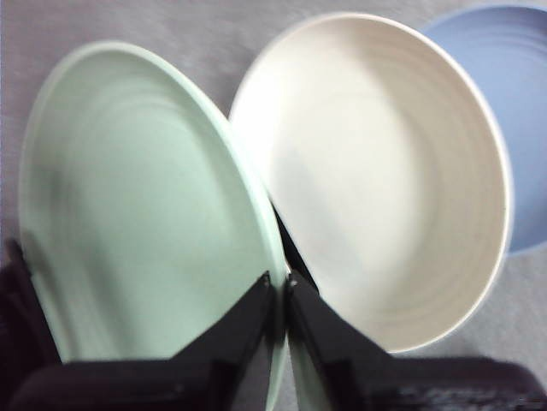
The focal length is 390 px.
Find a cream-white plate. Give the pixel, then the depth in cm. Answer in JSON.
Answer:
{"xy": [376, 171], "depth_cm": 24.1}

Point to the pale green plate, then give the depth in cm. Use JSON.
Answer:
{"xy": [145, 205], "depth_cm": 17.0}

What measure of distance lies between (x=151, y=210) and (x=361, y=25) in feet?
0.49

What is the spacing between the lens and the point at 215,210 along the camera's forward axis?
14.9 centimetres

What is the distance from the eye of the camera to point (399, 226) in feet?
0.78

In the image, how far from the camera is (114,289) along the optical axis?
0.648 feet

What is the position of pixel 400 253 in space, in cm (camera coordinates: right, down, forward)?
(7.4, 2.9, 23.9)

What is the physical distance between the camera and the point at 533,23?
11.31 inches

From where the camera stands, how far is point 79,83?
0.529 feet

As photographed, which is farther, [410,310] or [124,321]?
[410,310]

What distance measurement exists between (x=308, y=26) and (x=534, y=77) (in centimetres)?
18.9

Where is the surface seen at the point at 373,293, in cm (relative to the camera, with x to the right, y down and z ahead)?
(6.1, 5.7, 25.5)

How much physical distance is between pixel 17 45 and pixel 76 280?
257mm

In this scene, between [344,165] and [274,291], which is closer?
[274,291]

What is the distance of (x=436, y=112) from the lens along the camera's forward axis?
20.0cm

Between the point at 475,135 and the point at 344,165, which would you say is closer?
the point at 475,135

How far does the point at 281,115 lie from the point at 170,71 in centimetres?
15.4

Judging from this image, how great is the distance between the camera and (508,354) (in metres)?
0.36

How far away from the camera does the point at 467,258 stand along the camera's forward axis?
198 mm
